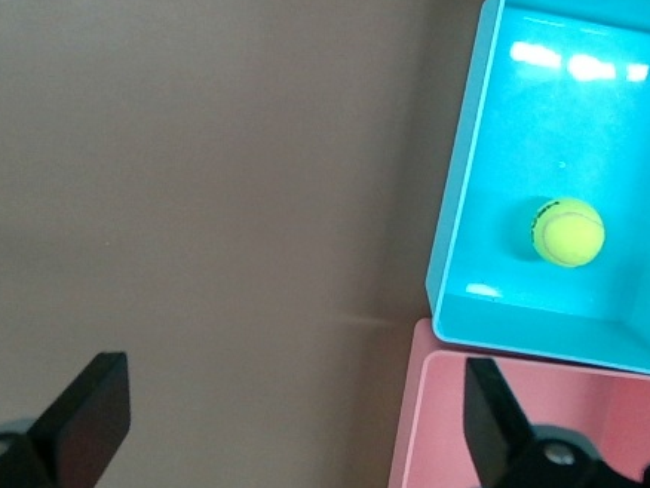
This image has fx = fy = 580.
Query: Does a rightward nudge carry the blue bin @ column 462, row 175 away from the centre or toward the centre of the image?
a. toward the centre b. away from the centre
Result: b
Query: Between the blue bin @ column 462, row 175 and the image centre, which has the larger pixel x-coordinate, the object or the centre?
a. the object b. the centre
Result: a
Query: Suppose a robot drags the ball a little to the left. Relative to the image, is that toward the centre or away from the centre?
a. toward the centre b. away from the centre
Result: a
